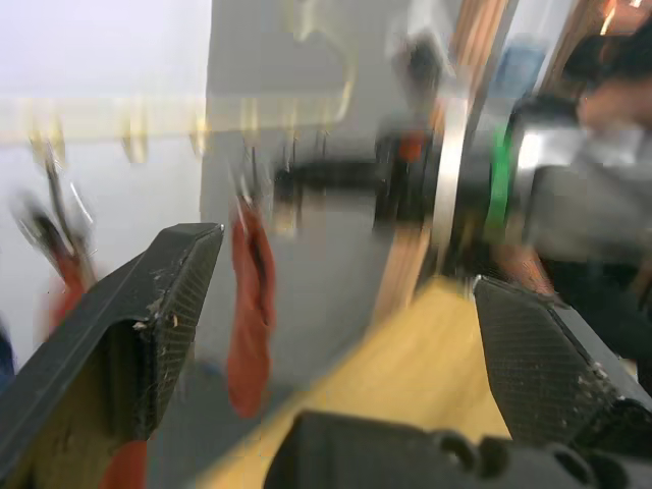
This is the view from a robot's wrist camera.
camera-to-point at (531, 467) distance	5.0 cm
camera-to-point at (567, 193) distance	18.9 cm
camera-to-point at (586, 369) distance	6.7 cm
camera-to-point at (580, 180) distance	18.6 cm
camera-to-point at (371, 196) distance	22.0 cm
camera-to-point at (438, 383) distance	43.2 cm
depth reading for the point at (80, 460)	6.2 cm
